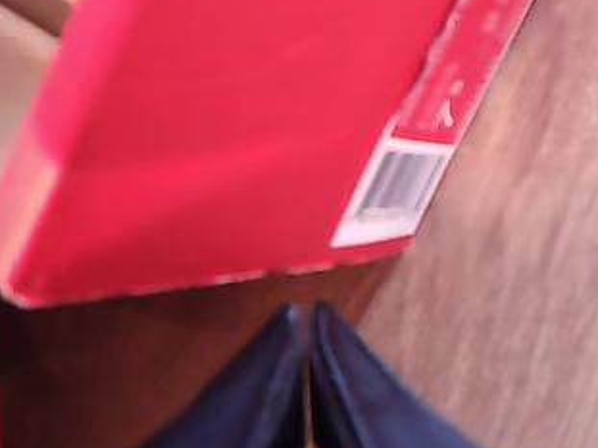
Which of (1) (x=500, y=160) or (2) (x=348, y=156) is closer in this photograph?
(2) (x=348, y=156)

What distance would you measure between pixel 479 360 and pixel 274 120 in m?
0.090

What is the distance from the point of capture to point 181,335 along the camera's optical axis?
0.670 feet

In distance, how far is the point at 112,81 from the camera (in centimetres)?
7.5

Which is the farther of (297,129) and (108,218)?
(297,129)

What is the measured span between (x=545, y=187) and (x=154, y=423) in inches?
4.15

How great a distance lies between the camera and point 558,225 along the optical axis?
16.5 cm

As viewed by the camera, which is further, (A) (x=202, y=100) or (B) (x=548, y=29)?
(B) (x=548, y=29)

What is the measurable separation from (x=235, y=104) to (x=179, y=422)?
0.035m

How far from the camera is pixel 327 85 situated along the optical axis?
10.7 cm

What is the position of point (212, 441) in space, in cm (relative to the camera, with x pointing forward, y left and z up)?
(9.2, 0.9, -2.2)

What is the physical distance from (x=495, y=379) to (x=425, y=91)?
6.4cm

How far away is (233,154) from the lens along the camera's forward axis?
0.321ft

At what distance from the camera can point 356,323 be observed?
184mm

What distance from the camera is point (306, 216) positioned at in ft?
0.405

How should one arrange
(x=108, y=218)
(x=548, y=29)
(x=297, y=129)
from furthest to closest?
(x=548, y=29), (x=297, y=129), (x=108, y=218)

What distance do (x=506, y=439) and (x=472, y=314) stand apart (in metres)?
0.024

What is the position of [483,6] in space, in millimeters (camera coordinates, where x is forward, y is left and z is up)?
(139, -30, 35)

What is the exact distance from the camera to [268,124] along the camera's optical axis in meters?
0.101

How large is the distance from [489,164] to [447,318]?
32mm

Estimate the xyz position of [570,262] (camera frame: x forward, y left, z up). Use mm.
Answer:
(164, -50, -7)

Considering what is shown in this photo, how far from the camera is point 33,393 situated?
0.224 meters

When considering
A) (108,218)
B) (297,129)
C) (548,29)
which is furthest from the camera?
(548,29)
